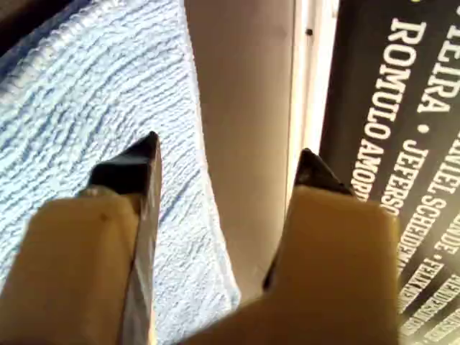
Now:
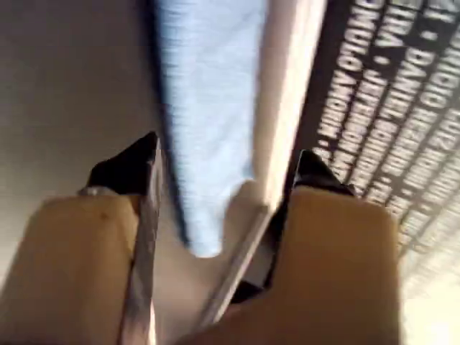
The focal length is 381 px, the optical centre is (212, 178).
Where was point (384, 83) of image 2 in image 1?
[427, 154]
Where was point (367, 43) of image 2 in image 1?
[398, 108]
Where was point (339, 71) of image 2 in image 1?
[362, 139]
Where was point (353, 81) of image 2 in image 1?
[383, 151]
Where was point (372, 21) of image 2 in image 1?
[402, 81]
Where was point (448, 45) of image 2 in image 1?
out of view
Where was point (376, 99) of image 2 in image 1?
[417, 172]
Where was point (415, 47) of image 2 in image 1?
out of view
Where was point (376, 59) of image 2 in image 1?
[413, 126]
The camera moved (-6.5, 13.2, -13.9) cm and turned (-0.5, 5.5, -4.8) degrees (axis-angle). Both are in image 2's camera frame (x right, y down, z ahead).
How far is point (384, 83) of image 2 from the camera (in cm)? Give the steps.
In image 1: (427, 154)
Lens distortion: small
Without the rotation = (427, 154) rotated by (0.5, -5.5, 4.8) degrees = (383, 168)
Disparity in y = 168 - 83 = 85 px
Pixels from centre = 168 - 178 = -10 px
Depth = (focal length × move down - pixels from centre × move ahead) / disparity = (381 × 13.2 - (-10) × (-13.9)) / 85 = (5029.2 - 139) / 85 = 4890.2 / 85 = 57.5 cm
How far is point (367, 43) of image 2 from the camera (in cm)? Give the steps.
In image 1: (398, 108)
Lens distortion: small
Without the rotation = (398, 108) rotated by (0.5, -5.5, 4.8) degrees = (360, 121)
Disparity in y = 121 - 43 = 78 px
Pixels from centre = 121 - 178 = -57 px
Depth = (focal length × move down - pixels from centre × move ahead) / disparity = (381 × 13.2 - (-57) × (-13.9)) / 78 = (5029.2 - 792.3) / 78 = 4236.9 / 78 = 54.3 cm
